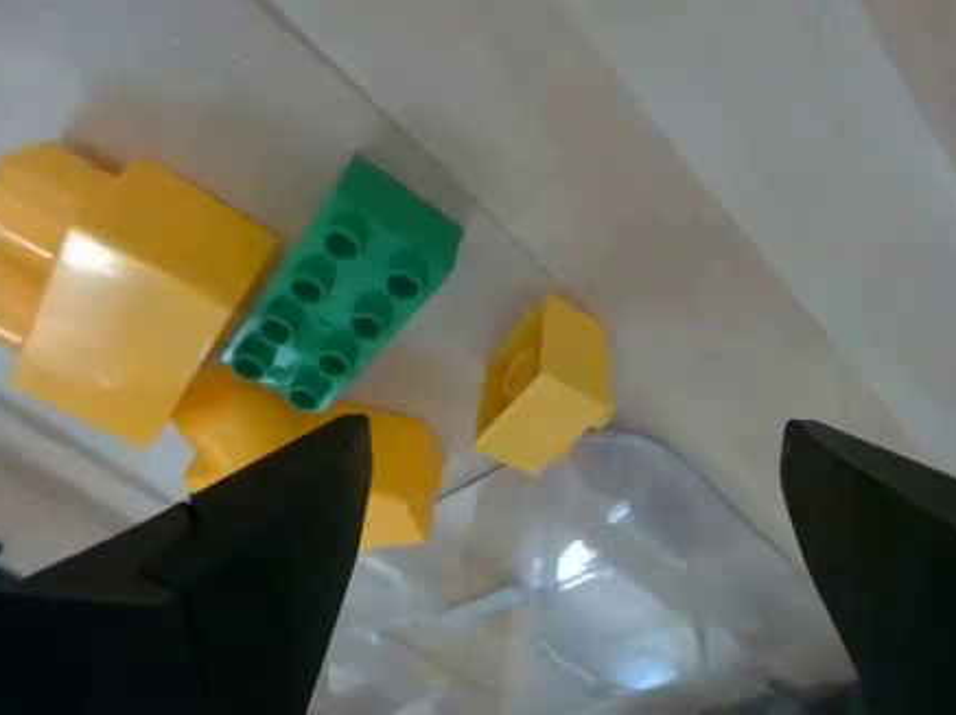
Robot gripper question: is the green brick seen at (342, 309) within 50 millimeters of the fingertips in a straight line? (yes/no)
No.
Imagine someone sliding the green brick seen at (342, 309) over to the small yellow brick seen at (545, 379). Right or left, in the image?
Right.
